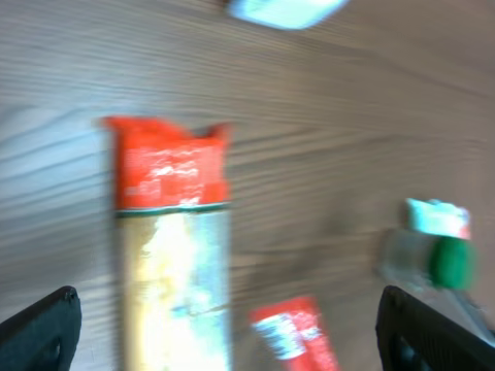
**how far from the package @ x=173, y=197 are the gripper tips right now
Give it in inches. Return JSON.**
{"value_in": 5.8}

